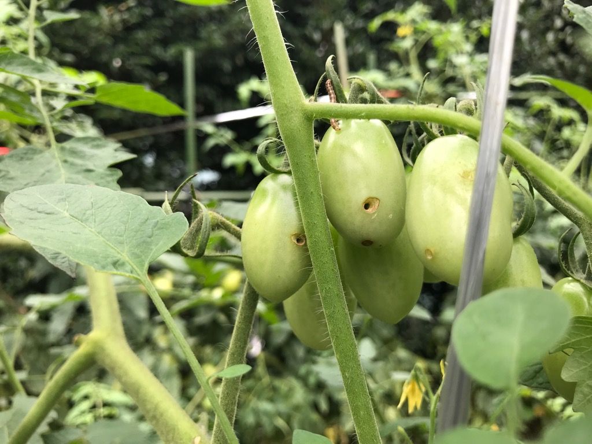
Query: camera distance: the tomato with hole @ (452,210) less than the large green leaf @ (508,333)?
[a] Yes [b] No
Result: [b]
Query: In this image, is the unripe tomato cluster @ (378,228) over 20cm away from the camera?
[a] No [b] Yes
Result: [b]
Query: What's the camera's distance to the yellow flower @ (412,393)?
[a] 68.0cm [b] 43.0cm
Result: [b]
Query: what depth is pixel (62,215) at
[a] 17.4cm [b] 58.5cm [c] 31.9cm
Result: [c]
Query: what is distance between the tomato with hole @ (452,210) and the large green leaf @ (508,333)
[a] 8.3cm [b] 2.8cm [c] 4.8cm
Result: [a]
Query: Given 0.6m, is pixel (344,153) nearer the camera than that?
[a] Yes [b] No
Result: [a]
